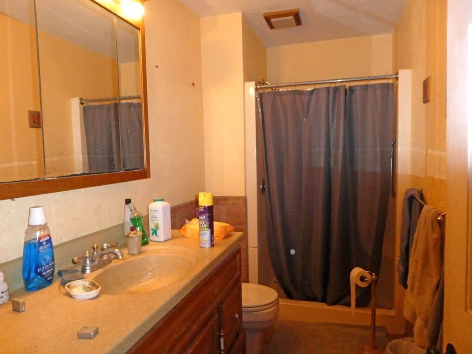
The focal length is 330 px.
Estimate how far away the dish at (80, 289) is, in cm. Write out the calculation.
Endpoints: (64, 287), (101, 287)
Real size: about 11.2 cm
Size in the image = 101 - 64 = 37 px
Depth = focal length * real size / size in the image = 330 * 11.2 / 37 = 99.9 cm
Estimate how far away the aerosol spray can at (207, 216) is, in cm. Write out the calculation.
Endpoints: (205, 191), (207, 248)
Real size: about 25.8 cm
Size in the image = sqrt((207 - 205)^2 + (248 - 191)^2) = 57 px
Depth = focal length * real size / size in the image = 330 * 25.8 / 57 = 149.4 cm
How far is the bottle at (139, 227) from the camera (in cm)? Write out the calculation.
Endpoints: (131, 203), (141, 245)
Real size: about 21.0 cm
Size in the image = sqrt((141 - 131)^2 + (245 - 203)^2) = 43 px
Depth = focal length * real size / size in the image = 330 * 21.0 / 43 = 161.2 cm
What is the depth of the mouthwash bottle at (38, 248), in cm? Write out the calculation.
Endpoints: (38, 206), (38, 289)
Real size: about 28.0 cm
Size in the image = 289 - 206 = 83 px
Depth = focal length * real size / size in the image = 330 * 28.0 / 83 = 111.3 cm
